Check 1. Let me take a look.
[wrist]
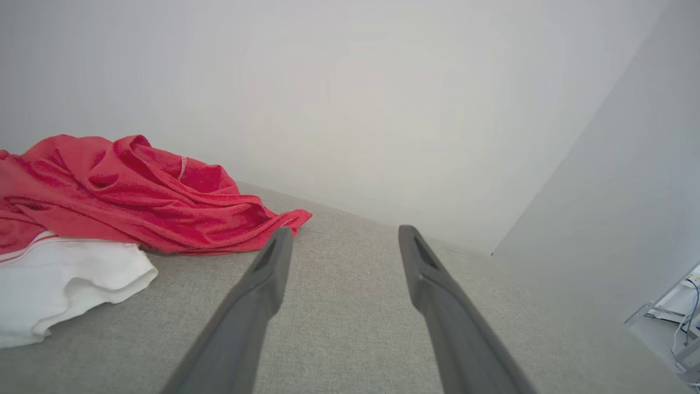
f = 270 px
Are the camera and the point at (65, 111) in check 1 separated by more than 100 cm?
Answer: No.
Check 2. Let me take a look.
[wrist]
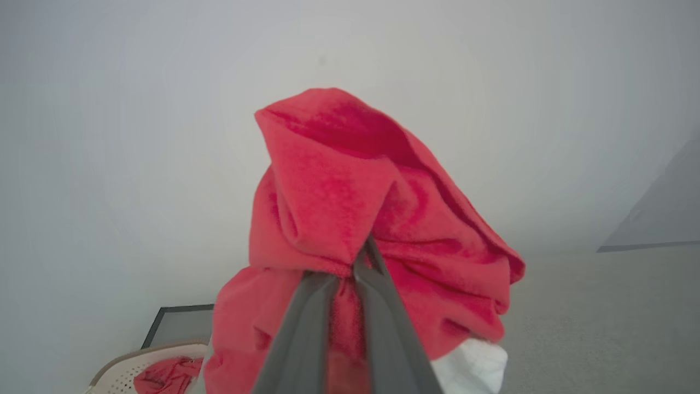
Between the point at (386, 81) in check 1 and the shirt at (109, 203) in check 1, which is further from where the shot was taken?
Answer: The point at (386, 81) in check 1.
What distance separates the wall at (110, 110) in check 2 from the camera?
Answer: 43.3 cm.
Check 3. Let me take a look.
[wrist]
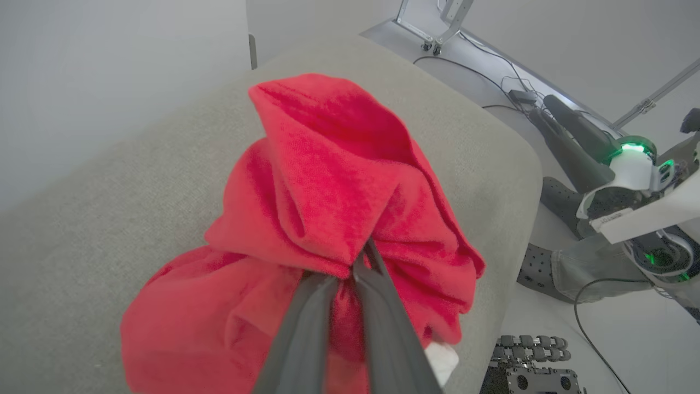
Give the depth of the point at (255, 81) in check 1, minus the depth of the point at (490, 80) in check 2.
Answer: 11.8 cm.
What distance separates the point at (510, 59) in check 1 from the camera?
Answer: 54.7 cm.
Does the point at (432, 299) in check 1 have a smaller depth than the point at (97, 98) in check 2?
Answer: Yes.
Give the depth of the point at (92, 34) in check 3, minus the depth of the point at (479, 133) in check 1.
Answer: -28.1 cm.
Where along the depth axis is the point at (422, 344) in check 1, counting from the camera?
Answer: 25.9 cm.
